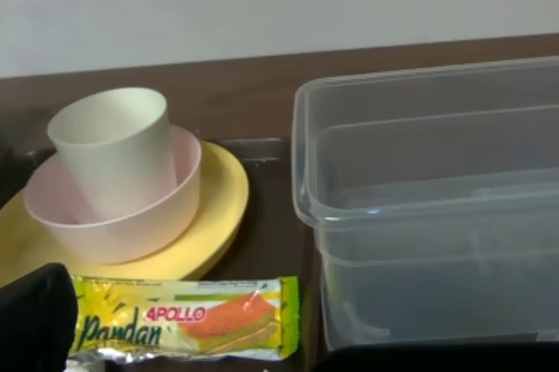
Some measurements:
- Would the left arm have the shorter reach to the cup, if arms stood at the photo's left and right edges?
- Yes.
- Suppose a camera move to centre the green-and-orange snack wrapper is too large. Which side of centre will the green-and-orange snack wrapper end up on, right or left?
- Right.
